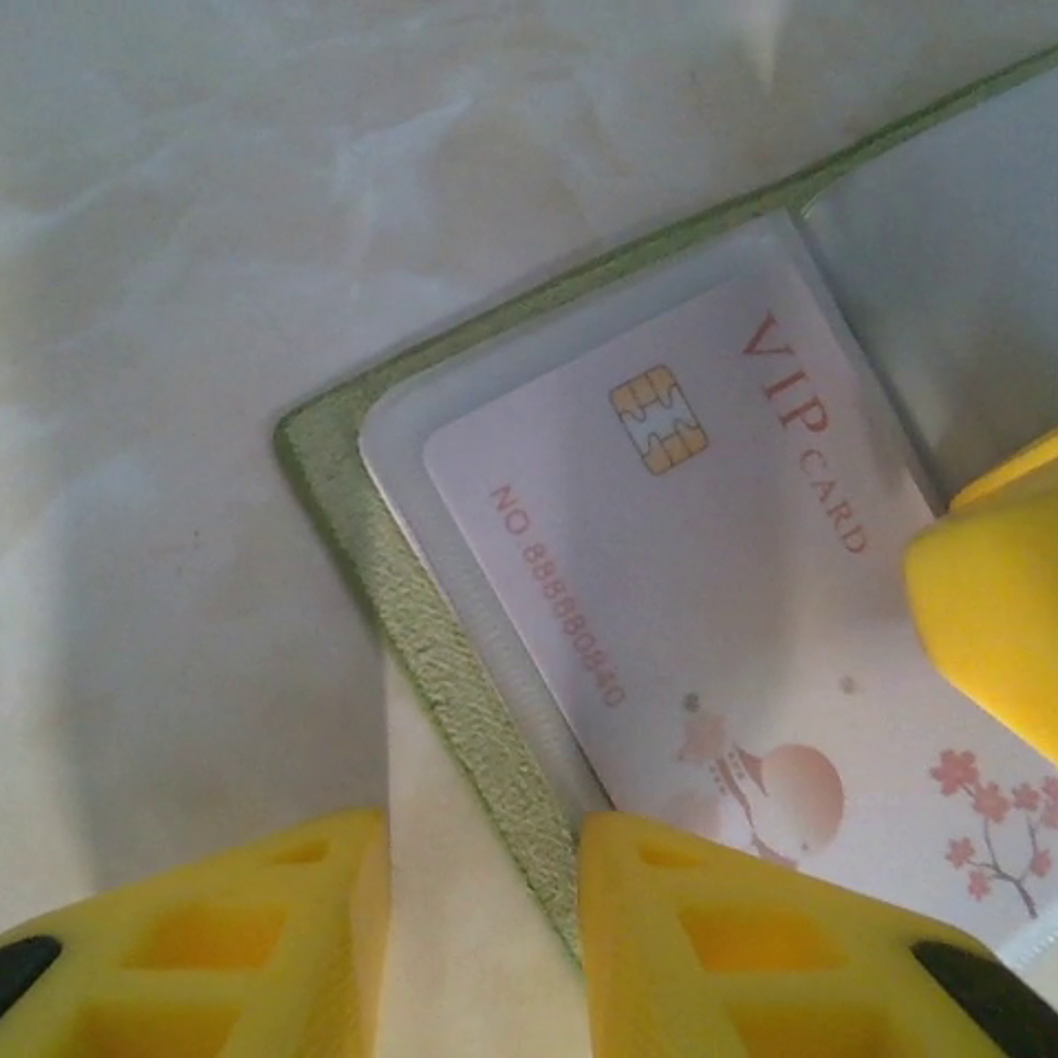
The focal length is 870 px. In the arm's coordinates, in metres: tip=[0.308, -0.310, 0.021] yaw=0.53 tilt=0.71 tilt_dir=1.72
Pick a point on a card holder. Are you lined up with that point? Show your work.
Card holder: pixel (444, 664)
Going straight down, the gripper lands at: (474, 847)
Error right in the picture ≈ -0.004 m
Error up in the picture ≈ 0.020 m
Picture right, in the arm's axes = (cos(yaw), sin(yaw)) = (cos(0.53), sin(0.53)) = (0.863, 0.506)
Picture up, in the arm's axes = (-sin(yaw), cos(yaw)) = (-0.506, 0.863)
Move = error right · picture right + error up · picture up = -0.004 · (0.863, 0.506) + 0.020 · (-0.506, 0.863) = (-0.014, 0.015) m
Goal = tip + move = (0.308, -0.310) + (-0.014, 0.015) = (0.294, -0.295) m
Length of the move = √((-0.014)² + 0.015²) = 0.021 m
Lined up (within 0.02 m)? 0.021 ≥ 0.02, so no
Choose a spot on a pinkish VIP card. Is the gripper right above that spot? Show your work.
Pinkish VIP card: pixel (713, 554)
Going straight down, the gripper lands at: (474, 847)
Error right in the picture ≈ 0.025 m
Error up in the picture ≈ 0.033 m
Picture right, in the arm's axes = (cos(yaw), sin(yaw)) = (cos(0.53), sin(0.53)) = (0.863, 0.506)
Picture up, in the arm's axes = (-sin(yaw), cos(yaw)) = (-0.506, 0.863)
Move = error right · picture right + error up · picture up = 0.025 · (0.863, 0.506) + 0.033 · (-0.506, 0.863) = (0.005, 0.041) m
Goal = tip + move = (0.308, -0.310) + (0.005, 0.041) = (0.313, -0.269) m
Length of the move = √(0.005² + 0.041²) = 0.041 m
Lined up (within 0.02 m)? 0.041 ≥ 0.02, so no
